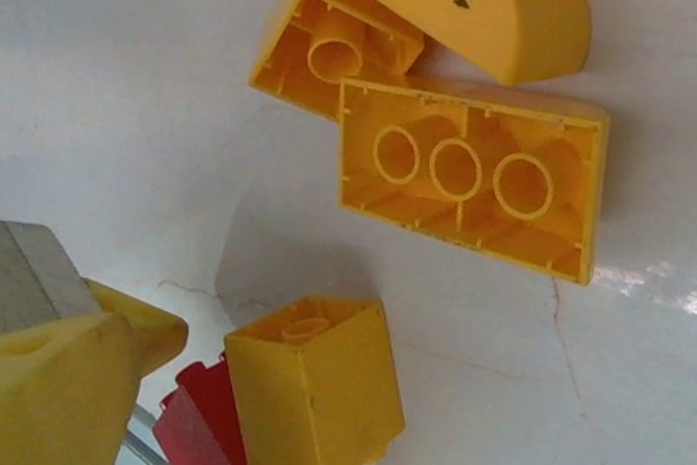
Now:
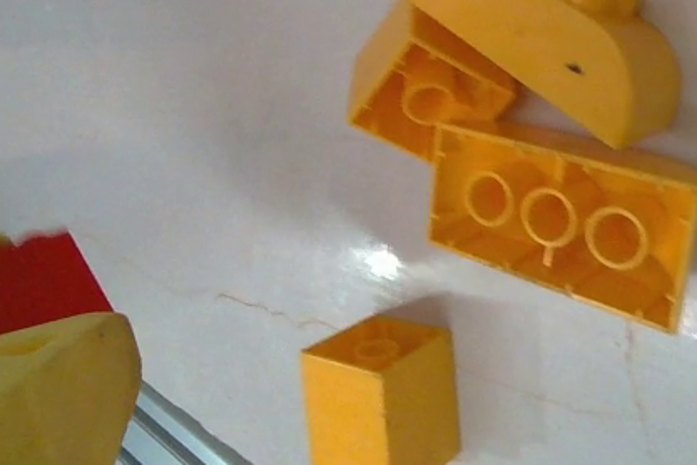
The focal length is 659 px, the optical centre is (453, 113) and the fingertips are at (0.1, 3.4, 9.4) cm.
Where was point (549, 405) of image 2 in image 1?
[482, 373]
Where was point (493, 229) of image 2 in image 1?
[404, 188]
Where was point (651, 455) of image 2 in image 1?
[584, 419]
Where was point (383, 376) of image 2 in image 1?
[305, 351]
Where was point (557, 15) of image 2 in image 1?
out of view
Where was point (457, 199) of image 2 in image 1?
[366, 159]
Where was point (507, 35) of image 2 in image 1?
out of view
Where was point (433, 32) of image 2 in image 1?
out of view
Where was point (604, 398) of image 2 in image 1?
[535, 362]
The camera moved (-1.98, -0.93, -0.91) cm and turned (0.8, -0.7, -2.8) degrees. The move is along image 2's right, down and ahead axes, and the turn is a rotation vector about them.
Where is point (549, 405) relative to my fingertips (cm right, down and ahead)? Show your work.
Same point in image 1: (482, 373)
Lens distortion: small
Corrected for the turn = (482, 373) rotated by (-0.8, 0.7, 2.8) degrees = (477, 385)
Shift in x = 477 - 549 = -72 px
Pixels from centre = 477 - 453 = 24 px
Depth = (focal length · move right - pixels from centre · move ahead) / shift = (659 · (-1.98) - 24 · (-0.91)) / (-72) = (-1304.82 - (-21.84)) / (-72) = -1282.98 / (-72) = 17.8 cm
Right of the camera = (x - centre x) · depth / focal length = (549 - 453) · 17.8 / 659 = 2.6 cm
Down from the camera = (y - centre y) · depth / focal length = (405 - 113) · 17.8 / 659 = 7.9 cm
From the fingertips = (right, down, depth) - fingertips = (2.6, 7.9, 17.8) - (0.1, 3.4, 9.4) = (2.5, 4.5, 8.4) cm
Between the fingers? no
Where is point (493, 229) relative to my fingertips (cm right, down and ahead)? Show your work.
Same point in image 1: (404, 188)
Lens distortion: small
Corrected for the turn = (404, 188) rotated by (-0.8, 0.7, 2.8) degrees = (408, 195)
Shift in x = 408 - 493 = -85 px
Pixels from centre = 408 - 453 = -45 px
Depth = (focal length · move right - pixels from centre · move ahead) / shift = (659 · (-1.98) - (-45) · (-0.91)) / (-85) = (-1304.82 - 40.95) / (-85) = -1345.77 / (-85) = 15.8 cm
Right of the camera = (x - centre x) · depth / focal length = (493 - 453) · 15.8 / 659 = 1.0 cm
Down from the camera = (y - centre y) · depth / focal length = (229 - 113) · 15.8 / 659 = 2.8 cm
From the fingertips = (right, down, depth) - fingertips = (1.0, 2.8, 15.8) - (0.1, 3.4, 9.4) = (0.9, -0.6, 6.4) cm
Between the fingers? no
